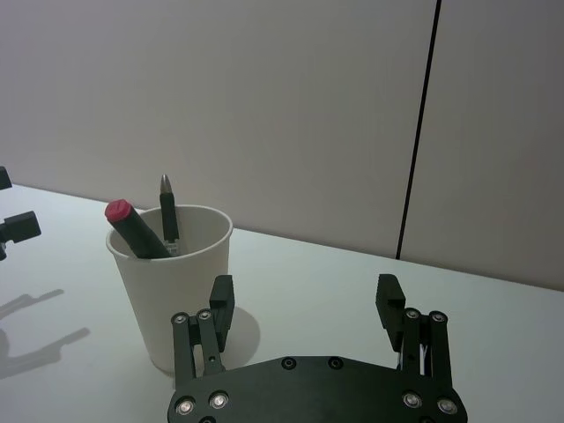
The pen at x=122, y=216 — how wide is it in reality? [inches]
0.6 in
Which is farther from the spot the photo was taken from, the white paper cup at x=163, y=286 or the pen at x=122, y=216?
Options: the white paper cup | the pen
the white paper cup
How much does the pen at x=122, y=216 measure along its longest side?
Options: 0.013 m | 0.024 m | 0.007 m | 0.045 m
0.045 m
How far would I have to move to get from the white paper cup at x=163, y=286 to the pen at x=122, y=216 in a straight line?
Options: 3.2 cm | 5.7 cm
5.7 cm
